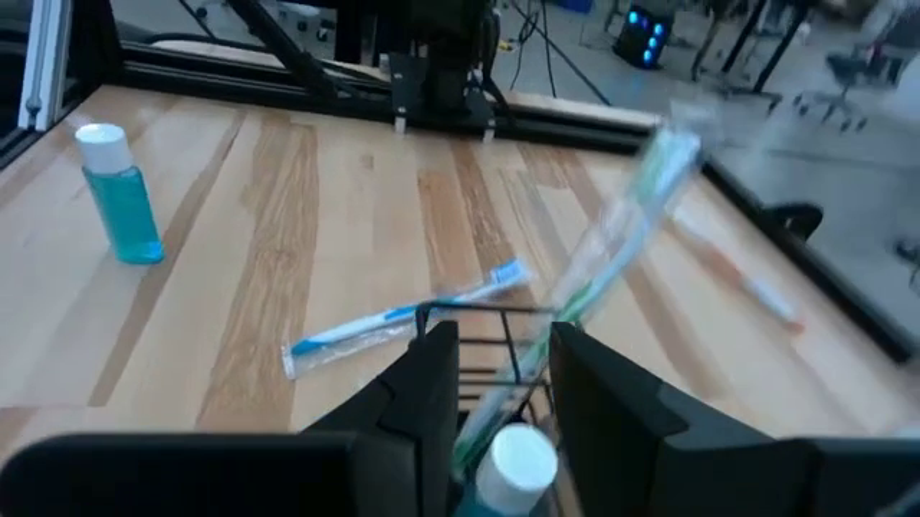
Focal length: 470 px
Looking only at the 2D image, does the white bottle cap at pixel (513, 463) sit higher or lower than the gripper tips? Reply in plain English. In the 2D image, the white bottle cap at pixel (513, 463) appears lower than the gripper tips.
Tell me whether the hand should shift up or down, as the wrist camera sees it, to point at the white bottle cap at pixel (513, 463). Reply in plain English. In image space, the end effector points at the white bottle cap at pixel (513, 463) after moving down.
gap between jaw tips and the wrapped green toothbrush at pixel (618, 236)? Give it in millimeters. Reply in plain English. The gap between the jaw tips and the wrapped green toothbrush at pixel (618, 236) is about 94 mm.
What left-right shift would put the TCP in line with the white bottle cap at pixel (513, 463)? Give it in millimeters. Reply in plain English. I need to move sideways to line up with the white bottle cap at pixel (513, 463), and the move is 6 mm right.
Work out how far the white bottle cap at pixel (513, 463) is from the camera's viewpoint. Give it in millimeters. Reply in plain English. The white bottle cap at pixel (513, 463) sits 149 mm from the camera.
